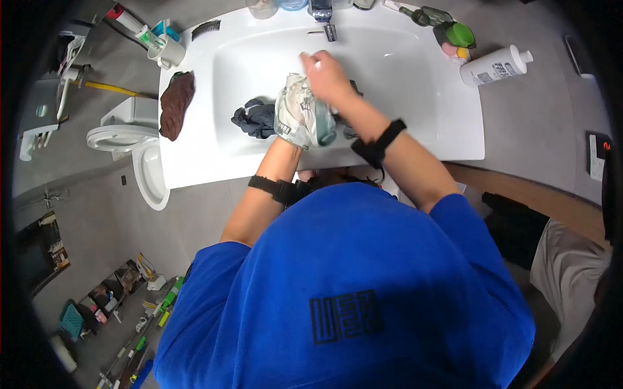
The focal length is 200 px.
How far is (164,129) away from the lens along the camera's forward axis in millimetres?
395

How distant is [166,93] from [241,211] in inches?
16.60

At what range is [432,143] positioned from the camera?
1.549 feet

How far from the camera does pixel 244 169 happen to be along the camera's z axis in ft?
1.63

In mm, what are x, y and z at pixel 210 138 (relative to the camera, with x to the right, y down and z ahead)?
(-282, -157, 461)

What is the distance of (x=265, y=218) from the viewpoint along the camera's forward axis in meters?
0.31

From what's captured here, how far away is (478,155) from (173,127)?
0.91 m

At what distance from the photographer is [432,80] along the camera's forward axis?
428mm

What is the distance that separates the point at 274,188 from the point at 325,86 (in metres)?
0.19

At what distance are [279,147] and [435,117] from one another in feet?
1.45

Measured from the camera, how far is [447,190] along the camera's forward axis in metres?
0.25

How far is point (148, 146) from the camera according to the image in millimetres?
955

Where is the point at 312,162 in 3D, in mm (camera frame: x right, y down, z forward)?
(-8, -82, 465)

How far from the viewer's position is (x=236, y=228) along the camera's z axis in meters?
0.30

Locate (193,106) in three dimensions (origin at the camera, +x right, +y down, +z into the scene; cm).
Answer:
(-34.0, -25.2, 43.2)

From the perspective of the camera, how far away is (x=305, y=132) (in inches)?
13.17
